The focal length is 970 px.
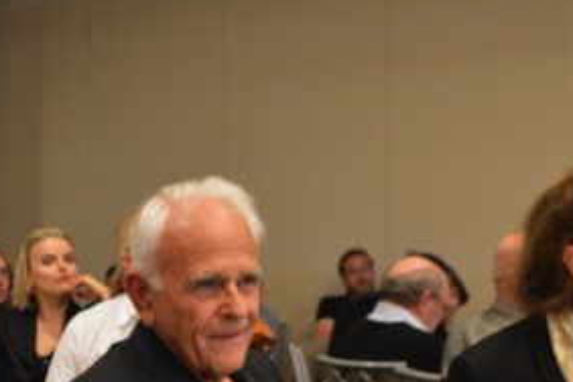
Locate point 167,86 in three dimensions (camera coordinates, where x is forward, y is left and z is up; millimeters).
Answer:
(7721, 943, 823)

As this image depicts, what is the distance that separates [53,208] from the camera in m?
8.06

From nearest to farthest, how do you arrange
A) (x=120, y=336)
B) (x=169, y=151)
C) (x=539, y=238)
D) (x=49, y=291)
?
(x=539, y=238)
(x=120, y=336)
(x=49, y=291)
(x=169, y=151)

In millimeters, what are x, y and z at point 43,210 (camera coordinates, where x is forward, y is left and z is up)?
(8111, 2057, -159)

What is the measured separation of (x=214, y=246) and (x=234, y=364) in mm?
227

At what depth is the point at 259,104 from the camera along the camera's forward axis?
7.37 meters

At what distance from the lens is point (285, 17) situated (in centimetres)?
732

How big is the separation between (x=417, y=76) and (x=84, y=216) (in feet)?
9.68

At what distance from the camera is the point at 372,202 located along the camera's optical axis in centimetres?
691

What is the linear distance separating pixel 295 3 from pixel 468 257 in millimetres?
2271

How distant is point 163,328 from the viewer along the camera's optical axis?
1.82 m

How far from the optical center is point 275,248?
7.24 meters

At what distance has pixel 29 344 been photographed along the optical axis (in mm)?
4495

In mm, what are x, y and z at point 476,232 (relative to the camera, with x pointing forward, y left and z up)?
(6519, -1244, -281)

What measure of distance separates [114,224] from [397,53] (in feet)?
8.64

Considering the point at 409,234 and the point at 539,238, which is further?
the point at 409,234

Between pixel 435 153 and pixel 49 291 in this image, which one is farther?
pixel 435 153

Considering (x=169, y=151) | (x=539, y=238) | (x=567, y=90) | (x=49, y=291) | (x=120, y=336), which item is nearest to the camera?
(x=539, y=238)

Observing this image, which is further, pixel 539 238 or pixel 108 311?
pixel 108 311

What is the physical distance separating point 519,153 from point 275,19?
6.82 ft

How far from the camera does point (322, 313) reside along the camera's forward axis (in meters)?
6.79

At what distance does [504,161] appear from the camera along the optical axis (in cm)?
651

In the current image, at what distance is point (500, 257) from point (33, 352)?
2198mm
